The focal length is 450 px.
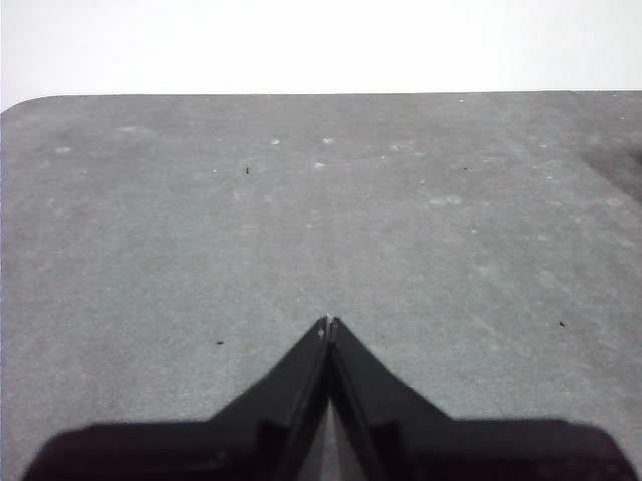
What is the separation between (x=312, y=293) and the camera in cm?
31.8

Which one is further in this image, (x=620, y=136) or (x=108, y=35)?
(x=108, y=35)

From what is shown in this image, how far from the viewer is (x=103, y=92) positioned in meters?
0.68

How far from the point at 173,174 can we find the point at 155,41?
0.29 meters

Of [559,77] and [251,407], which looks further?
[559,77]

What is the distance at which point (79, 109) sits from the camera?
24.74 inches

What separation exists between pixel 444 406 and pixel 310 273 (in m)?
0.14

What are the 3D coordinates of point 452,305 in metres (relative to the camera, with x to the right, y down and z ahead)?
(0.084, 0.043, 0.309)

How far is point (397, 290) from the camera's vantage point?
0.32 meters

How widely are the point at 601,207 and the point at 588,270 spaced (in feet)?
0.35

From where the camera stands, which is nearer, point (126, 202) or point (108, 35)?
point (126, 202)

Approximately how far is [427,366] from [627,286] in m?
0.17

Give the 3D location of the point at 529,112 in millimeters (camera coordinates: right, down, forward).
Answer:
(277, -178, 633)

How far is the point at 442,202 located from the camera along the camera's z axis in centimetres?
42.3

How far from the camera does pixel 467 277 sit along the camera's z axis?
1.094ft

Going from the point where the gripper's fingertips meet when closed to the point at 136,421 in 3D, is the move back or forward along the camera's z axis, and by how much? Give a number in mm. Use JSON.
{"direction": "forward", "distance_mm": 102}

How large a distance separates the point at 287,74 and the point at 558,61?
0.41 metres

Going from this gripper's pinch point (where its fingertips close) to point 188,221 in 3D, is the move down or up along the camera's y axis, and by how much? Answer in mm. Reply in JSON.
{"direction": "up", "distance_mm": 43}

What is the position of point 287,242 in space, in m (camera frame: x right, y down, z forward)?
(-0.033, 0.001, 0.369)

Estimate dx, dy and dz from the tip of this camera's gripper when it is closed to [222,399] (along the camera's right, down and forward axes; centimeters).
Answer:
(-5.7, 5.8, 11.3)

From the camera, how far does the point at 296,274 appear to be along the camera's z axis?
1.097ft

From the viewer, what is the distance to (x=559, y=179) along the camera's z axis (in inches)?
18.28

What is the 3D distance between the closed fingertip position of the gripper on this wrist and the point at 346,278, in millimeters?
199

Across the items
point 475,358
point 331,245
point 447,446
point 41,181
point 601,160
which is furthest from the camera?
point 601,160

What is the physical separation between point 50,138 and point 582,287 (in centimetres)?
57.2

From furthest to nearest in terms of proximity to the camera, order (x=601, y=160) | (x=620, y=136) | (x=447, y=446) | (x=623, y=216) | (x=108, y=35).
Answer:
(x=108, y=35) → (x=620, y=136) → (x=601, y=160) → (x=623, y=216) → (x=447, y=446)

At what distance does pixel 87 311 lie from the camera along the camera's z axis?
30.0 cm
